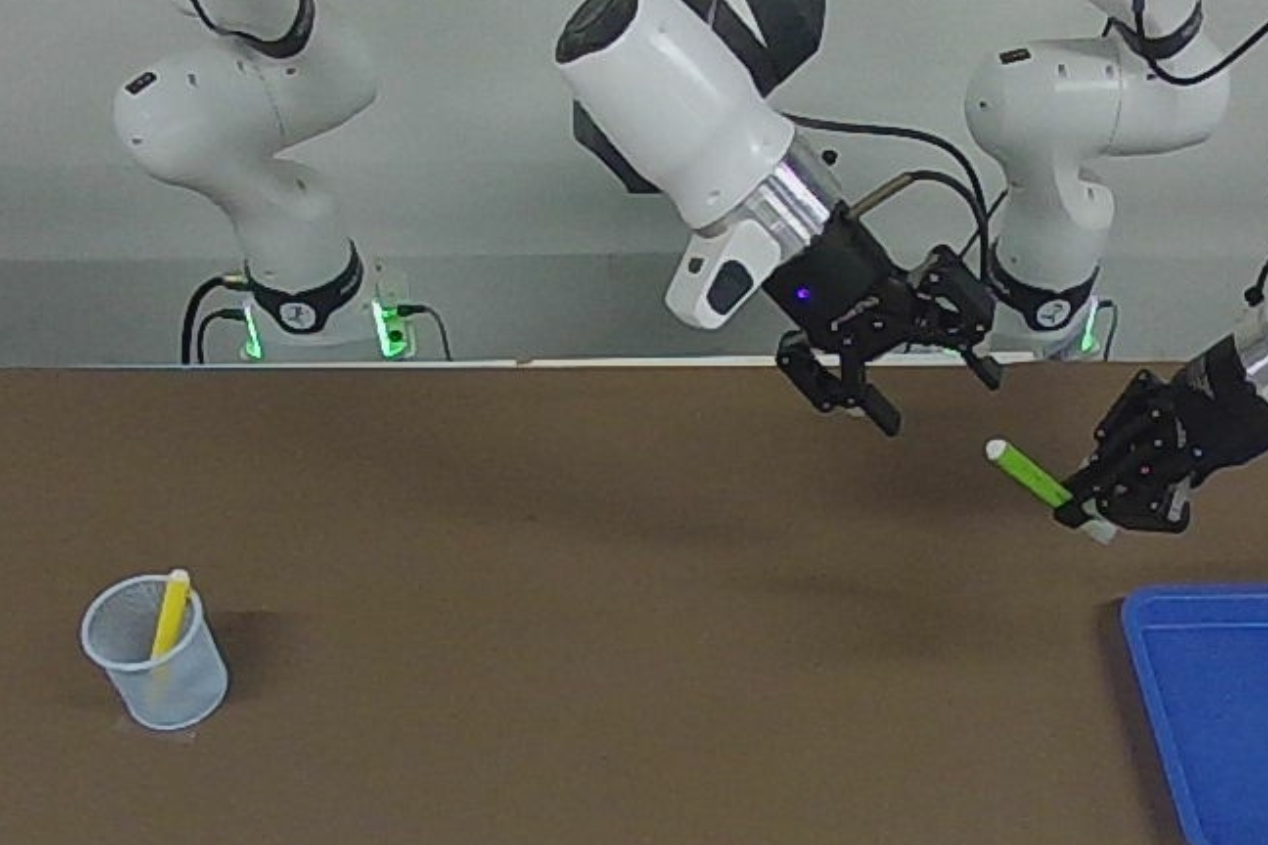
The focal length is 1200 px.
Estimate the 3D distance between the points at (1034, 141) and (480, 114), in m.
0.867
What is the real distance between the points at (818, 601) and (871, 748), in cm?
15.0
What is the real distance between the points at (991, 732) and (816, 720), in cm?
14.5
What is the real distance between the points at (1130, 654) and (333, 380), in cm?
80.9
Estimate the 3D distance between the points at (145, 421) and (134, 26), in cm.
71.9
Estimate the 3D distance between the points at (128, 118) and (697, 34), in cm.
64.8
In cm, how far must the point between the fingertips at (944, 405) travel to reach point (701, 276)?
21.2
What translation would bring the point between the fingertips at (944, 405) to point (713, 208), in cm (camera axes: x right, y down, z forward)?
-16.5, -9.8, -12.7
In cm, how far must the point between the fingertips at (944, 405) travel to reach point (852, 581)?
27.3
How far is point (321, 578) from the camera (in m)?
1.076
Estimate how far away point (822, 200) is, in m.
0.728
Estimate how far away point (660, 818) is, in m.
0.950
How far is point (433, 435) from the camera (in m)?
1.181
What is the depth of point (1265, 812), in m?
0.953
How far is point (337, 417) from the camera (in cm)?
119.6
